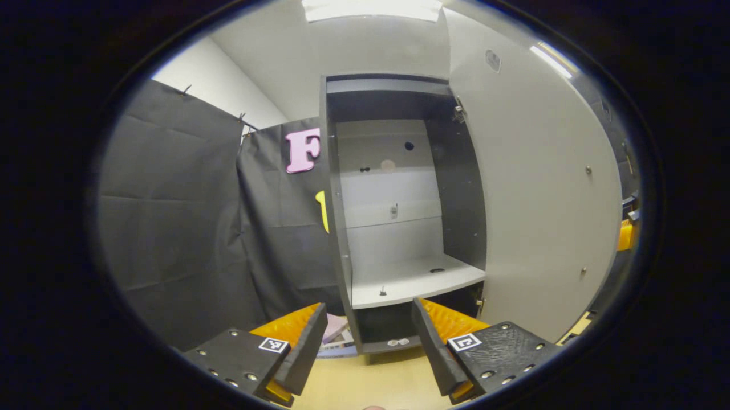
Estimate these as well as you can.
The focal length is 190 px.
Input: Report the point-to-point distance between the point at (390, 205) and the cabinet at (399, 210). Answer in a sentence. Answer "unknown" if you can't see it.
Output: My estimate is 4.0 cm.
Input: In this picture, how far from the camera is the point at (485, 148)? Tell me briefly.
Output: 35.0 cm.
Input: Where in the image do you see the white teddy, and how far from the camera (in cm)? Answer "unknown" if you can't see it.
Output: unknown
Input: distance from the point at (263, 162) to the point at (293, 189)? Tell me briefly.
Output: Around 33.2 cm, point to point.
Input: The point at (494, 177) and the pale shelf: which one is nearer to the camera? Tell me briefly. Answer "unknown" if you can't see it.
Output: the point at (494, 177)
